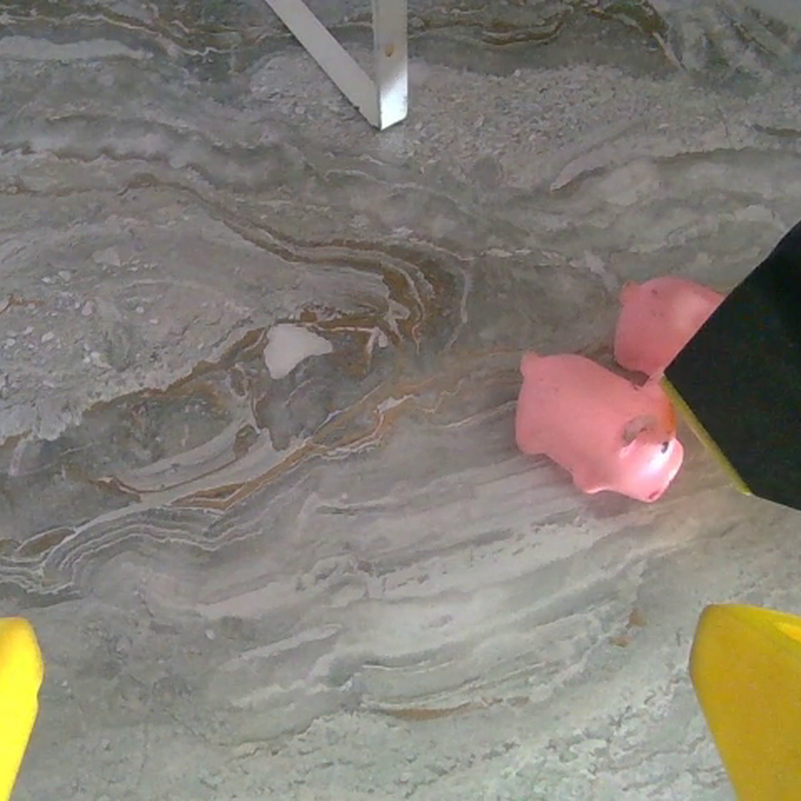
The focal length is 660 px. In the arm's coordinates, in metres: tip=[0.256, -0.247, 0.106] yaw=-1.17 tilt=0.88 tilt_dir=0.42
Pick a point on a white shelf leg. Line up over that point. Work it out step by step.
White shelf leg: pixel (384, 69)
Spot straight below the gripper: (368, 674)
Offset right in the picture ≈ 0.007 m
Offset up in the picture ≈ 0.184 m
Picture right, in the arm's axes = (cos(yaw), sin(yaw)) = (cos(-1.17), sin(-1.17)) = (0.390, -0.921)
Picture up, in the arm's axes = (-sin(yaw), cos(yaw)) = (0.921, 0.390)
Move = offset right × picture right + offset up × picture up = 0.007 × (0.390, -0.921) + 0.184 × (0.921, 0.390) = (0.172, 0.065) m
Target = tip + move = (0.256, -0.247) + (0.172, 0.065) = (0.428, -0.182) m
Length of the move = √(0.172² + 0.065²) = 0.184 m
Lined up already (within 0.02 m)? 0.184 ≥ 0.02, so no
